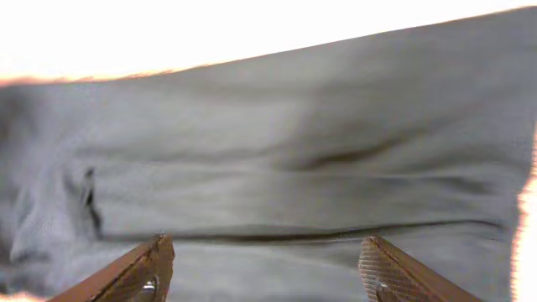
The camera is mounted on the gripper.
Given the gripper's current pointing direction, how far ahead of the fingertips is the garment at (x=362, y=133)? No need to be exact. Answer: Approximately 13 centimetres
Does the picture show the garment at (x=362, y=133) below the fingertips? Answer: No
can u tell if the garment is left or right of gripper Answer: Right
